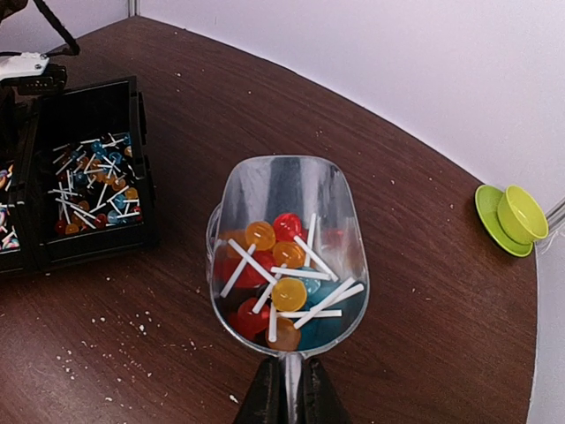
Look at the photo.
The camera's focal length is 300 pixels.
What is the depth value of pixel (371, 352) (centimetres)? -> approx. 27.3 cm
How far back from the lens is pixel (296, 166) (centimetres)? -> approx. 14.8 cm
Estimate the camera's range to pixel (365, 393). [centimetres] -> approx. 24.6 cm
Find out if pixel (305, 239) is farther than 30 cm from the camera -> no
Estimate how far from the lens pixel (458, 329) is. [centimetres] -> approx. 30.8 cm
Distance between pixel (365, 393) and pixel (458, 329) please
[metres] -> approx. 0.153 m
